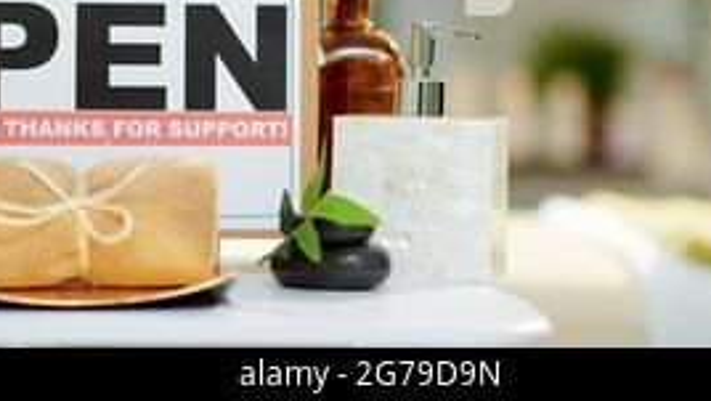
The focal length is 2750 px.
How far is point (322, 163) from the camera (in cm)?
163.8
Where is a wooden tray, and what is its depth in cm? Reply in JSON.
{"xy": [49, 293], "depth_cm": 158.7}
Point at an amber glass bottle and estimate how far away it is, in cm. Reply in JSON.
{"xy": [354, 59], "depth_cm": 171.0}
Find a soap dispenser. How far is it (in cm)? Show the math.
Position in the image: (428, 176)
Edge pixels: (412, 27), (462, 280)
Size in pixels = √((462 − 412)² + (280 − 27)²) = 258 px
True size ≈ 15.4 cm
Depth = focal length × true size ÷ size in pixels = 2750 × 15.4 ÷ 258 = 164.1 cm
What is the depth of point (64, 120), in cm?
162.6
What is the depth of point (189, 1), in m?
1.64
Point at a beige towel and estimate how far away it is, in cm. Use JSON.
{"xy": [59, 237], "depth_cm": 158.4}
